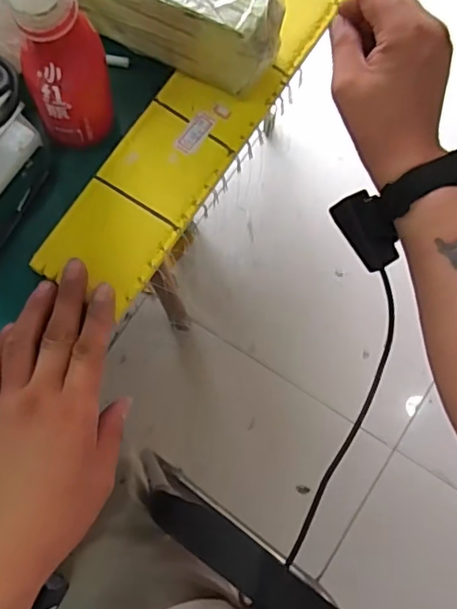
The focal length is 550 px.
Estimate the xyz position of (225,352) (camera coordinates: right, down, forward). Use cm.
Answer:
(-0.9, 10.3, 116.4)

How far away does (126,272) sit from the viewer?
41.0 cm

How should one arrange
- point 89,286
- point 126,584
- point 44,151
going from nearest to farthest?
point 89,286
point 44,151
point 126,584

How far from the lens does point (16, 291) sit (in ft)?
1.357

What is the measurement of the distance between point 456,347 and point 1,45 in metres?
0.414

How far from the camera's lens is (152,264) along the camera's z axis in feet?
1.358

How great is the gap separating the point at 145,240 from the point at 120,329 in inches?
30.96

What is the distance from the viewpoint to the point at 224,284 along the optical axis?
1.256 meters

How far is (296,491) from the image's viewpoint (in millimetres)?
1104

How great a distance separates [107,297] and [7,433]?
115 mm

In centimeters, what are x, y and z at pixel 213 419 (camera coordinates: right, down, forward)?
(-3.4, 24.4, 115.1)

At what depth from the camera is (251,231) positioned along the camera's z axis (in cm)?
126.3

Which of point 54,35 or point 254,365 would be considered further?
point 254,365

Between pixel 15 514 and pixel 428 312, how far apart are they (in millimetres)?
343

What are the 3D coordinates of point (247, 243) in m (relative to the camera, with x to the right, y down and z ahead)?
(0.037, -0.132, 1.259)

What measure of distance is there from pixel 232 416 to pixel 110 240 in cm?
79.2

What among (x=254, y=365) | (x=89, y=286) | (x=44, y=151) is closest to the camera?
(x=89, y=286)

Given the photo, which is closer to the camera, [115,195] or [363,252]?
[115,195]

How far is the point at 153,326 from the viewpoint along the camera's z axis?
1178 millimetres

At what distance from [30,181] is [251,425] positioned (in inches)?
31.98

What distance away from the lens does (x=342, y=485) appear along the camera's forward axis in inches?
45.23

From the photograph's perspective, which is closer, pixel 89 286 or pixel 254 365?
pixel 89 286

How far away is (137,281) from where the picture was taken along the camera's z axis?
40.8 centimetres
